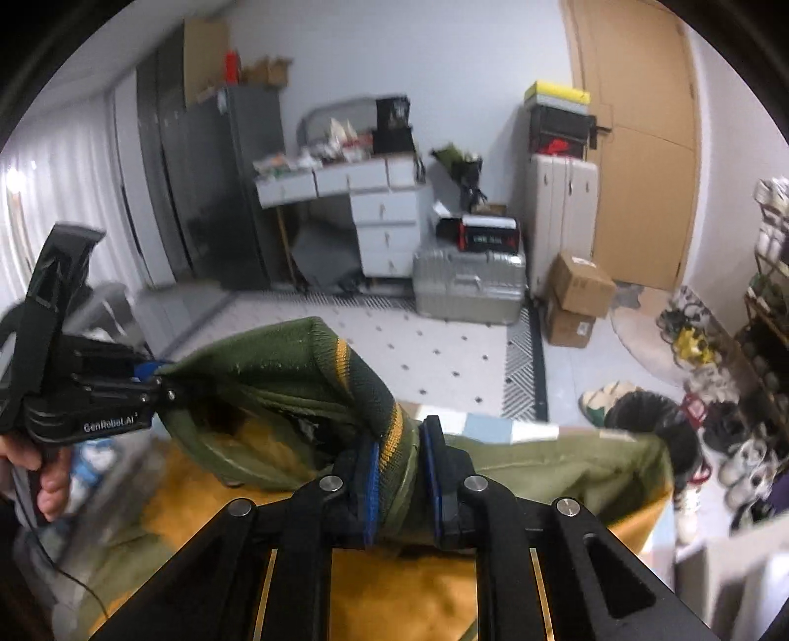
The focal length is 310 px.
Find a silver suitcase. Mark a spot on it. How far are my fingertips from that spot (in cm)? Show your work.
Where the fingertips would meet: at (405, 423), depth: about 12.9 cm
Silver suitcase: at (456, 286), depth: about 115.9 cm
Forward = object depth - fingertip depth = 115.9 - 12.9 = 103.0 cm
Right of the fingertips: about 20.5 cm
Down from the fingertips: about -24.0 cm
Distance = sqrt(forward^2 + right^2 + down^2) = sqrt(103.0^2 + 20.5^2 + (-24.0)^2) = 107.7 cm
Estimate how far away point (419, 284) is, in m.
1.22
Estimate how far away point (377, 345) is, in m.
1.19
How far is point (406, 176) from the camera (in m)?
1.22
